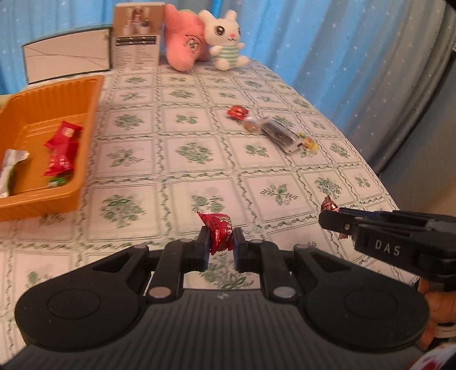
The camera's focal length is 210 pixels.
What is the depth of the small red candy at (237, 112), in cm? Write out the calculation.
Physical span ≈ 3.7 cm
Edges: (228, 108), (246, 117)
Span in pixels = √((246 - 228)² + (117 - 108)²) = 20 px
Depth = focal length × physical span / span in pixels = 210 × 3.7 / 20 = 38.9 cm
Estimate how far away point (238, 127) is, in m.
0.375
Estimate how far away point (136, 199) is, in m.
0.238
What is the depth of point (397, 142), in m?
0.945
